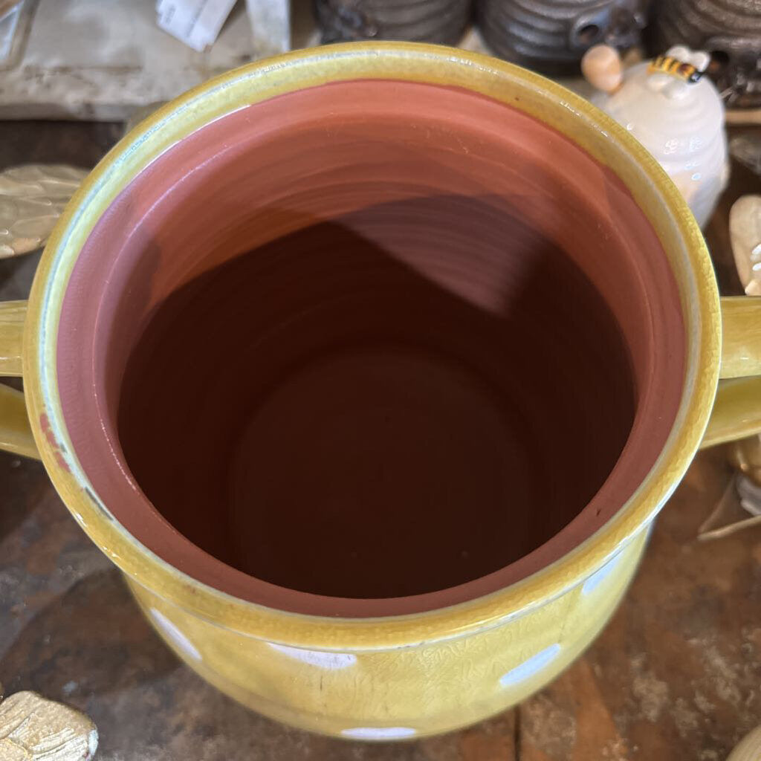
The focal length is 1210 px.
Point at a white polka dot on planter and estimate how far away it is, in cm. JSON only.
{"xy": [175, 635], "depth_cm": 31.3}
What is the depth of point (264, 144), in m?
0.323
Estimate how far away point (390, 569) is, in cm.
38.7
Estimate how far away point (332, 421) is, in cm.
42.0
